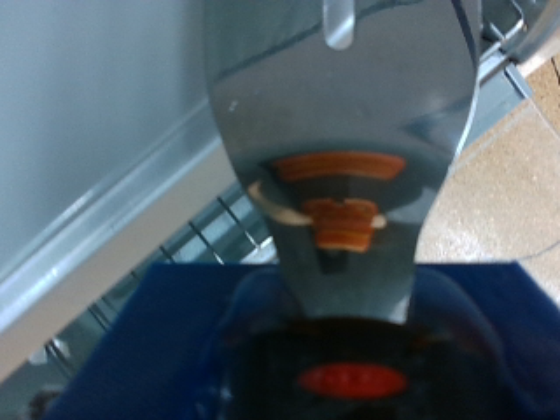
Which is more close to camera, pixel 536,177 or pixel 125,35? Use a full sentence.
For pixel 536,177 versus pixel 125,35, closer to the camera is pixel 125,35.
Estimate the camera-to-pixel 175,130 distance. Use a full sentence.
Relative to the camera, pixel 175,130 sits at a depth of 0.139 m.
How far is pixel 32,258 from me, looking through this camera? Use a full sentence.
Pixel 32,258 lies at roughly 0.142 m from the camera.
